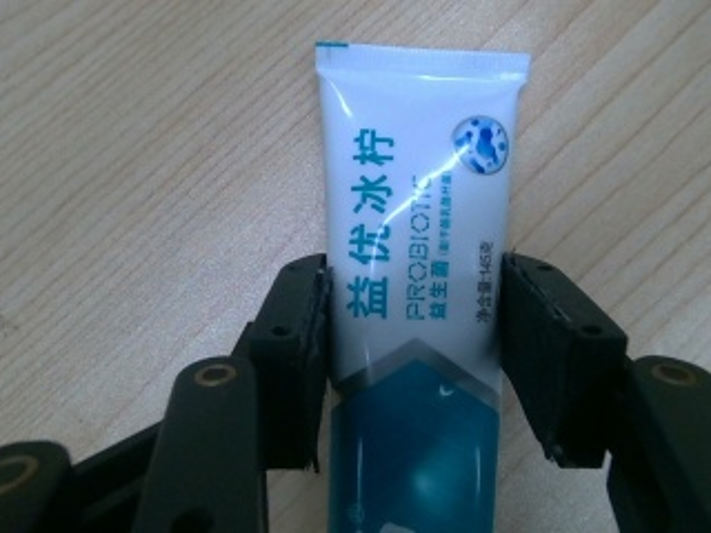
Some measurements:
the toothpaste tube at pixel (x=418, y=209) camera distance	0.084 m
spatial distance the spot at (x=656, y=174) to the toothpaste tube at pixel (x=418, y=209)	0.065 m
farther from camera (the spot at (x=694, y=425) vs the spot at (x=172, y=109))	the spot at (x=172, y=109)
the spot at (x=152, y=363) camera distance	0.114 m
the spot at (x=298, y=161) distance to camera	0.113 m
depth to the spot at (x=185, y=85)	0.114 m
